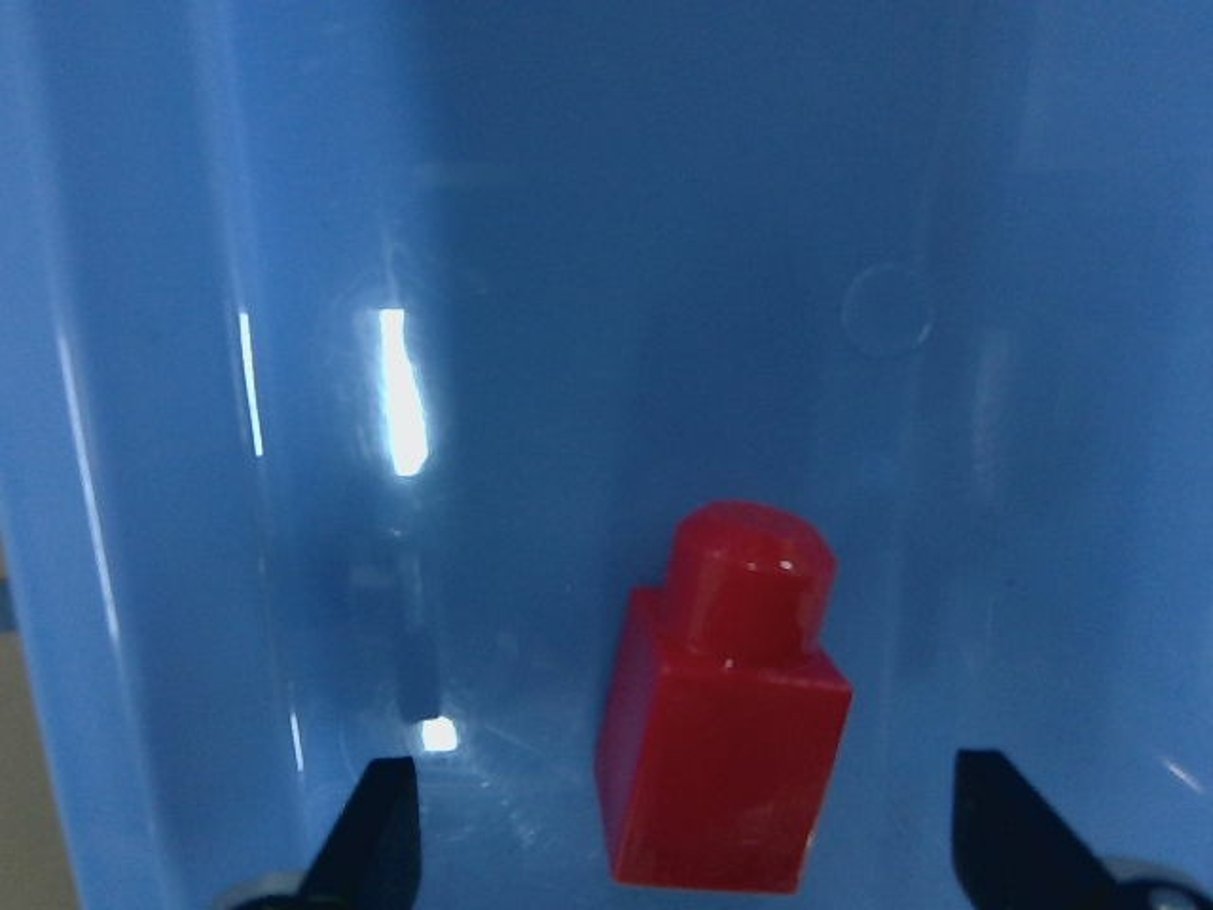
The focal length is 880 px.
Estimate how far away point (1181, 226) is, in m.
0.152
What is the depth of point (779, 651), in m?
0.136
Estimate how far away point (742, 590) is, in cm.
13.4
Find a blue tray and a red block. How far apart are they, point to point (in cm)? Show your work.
Blue tray: at (571, 228), depth ≈ 13.9 cm
Red block: at (721, 721), depth ≈ 13.4 cm
Gap in the image plane ≈ 8.0 cm
Depth gap = 13.9 − 13.4 = 0.5 cm
Distance = √(gap in the image plane² + depth gap²) = √(8.0² + 0.5²) = 8.0 cm
